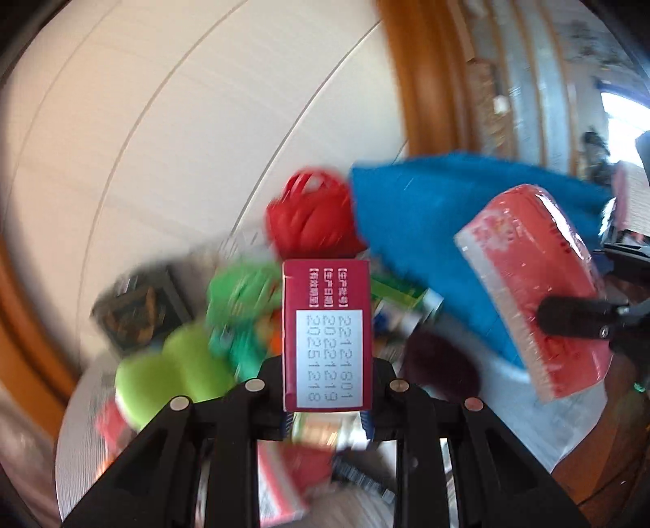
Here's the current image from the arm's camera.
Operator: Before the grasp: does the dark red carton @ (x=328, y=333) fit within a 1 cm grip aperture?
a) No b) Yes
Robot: a)
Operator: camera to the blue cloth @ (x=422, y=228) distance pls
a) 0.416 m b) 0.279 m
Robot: a)
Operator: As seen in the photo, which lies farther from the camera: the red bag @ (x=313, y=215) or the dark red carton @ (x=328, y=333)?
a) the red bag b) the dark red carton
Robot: a)
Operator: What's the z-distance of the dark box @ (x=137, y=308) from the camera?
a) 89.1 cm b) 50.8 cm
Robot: b)
